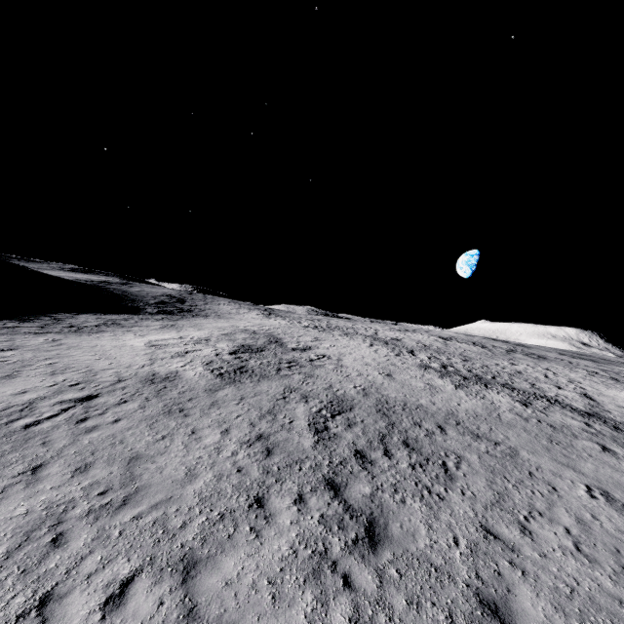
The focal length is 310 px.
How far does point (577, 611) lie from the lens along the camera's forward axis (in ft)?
19.7

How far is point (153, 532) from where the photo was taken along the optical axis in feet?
21.8

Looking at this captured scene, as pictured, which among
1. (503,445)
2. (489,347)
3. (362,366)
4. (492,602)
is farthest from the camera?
(489,347)

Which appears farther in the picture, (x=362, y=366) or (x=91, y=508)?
(x=362, y=366)

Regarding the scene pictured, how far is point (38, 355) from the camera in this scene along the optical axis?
1741cm

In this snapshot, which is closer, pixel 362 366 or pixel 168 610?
pixel 168 610

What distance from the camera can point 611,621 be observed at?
589cm

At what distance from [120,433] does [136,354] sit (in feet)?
36.1

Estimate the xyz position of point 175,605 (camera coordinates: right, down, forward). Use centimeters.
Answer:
(-232, 499, 529)

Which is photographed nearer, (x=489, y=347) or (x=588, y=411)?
(x=588, y=411)

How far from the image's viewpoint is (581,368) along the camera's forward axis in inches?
1474

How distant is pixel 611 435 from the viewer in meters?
14.9

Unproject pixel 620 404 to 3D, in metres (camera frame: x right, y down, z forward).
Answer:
(20.60, 6.15, 20.83)

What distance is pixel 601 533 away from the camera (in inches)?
321

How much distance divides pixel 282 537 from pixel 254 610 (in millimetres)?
1593

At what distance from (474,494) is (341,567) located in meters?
5.07

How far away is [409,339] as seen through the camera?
148 ft

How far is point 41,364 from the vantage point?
15883 millimetres

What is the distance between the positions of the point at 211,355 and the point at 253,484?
14389 mm

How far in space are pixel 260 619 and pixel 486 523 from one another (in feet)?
20.0

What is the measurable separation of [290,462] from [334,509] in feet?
7.25

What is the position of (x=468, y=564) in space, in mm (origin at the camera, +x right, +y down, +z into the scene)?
(3411, 5494, 6801)

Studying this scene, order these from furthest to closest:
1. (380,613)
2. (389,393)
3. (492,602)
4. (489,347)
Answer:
(489,347) → (389,393) → (492,602) → (380,613)
